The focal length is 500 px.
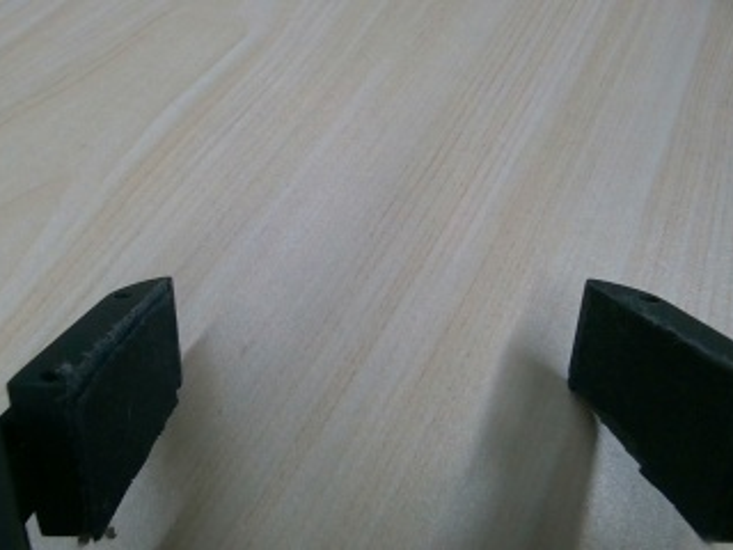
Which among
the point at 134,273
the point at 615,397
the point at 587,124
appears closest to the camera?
the point at 615,397

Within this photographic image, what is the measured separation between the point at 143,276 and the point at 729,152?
155mm

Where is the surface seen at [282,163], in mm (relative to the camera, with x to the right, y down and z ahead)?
(-22, -29, 128)

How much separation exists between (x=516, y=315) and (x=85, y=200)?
10.7 centimetres

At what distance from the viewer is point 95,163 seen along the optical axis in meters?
0.12

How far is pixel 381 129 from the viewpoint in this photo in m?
0.14

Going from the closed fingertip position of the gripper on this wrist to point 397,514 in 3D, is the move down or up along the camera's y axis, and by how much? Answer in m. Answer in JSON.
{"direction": "down", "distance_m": 0.037}

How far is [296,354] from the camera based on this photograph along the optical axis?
10.5 cm

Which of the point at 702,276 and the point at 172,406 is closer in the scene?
the point at 172,406

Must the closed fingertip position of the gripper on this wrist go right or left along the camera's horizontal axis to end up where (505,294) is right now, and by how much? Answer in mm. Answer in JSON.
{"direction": "right", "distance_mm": 30}

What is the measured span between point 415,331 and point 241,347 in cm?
3.8

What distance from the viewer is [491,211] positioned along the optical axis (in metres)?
0.13

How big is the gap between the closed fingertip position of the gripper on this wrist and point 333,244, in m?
0.02

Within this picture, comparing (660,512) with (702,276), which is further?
(702,276)

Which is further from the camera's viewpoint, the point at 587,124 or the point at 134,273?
the point at 587,124

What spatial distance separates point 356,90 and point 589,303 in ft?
0.30

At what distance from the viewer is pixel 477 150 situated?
13.5 cm

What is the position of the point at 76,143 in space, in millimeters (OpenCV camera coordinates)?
(-78, -35, 127)

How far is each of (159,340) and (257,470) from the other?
3.4 cm

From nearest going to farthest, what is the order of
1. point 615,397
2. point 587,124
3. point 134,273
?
point 615,397 < point 134,273 < point 587,124

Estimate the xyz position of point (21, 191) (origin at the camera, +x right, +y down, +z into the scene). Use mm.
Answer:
(-87, -21, 119)

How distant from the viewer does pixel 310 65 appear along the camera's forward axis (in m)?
0.15

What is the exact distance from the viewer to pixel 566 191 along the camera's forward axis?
0.429 feet

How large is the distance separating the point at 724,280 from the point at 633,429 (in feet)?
0.20

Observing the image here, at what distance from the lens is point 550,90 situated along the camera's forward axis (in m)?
0.15

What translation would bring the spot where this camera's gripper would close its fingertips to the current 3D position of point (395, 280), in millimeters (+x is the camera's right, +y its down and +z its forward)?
(5, -6, 1)

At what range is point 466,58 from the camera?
152mm
